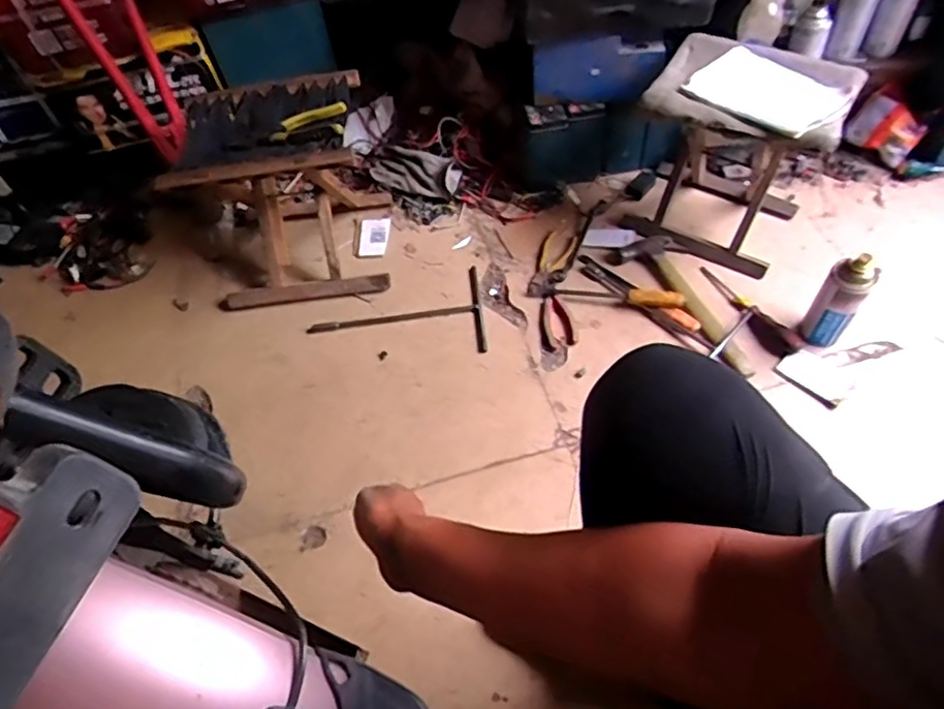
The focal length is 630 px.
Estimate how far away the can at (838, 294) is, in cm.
98.9
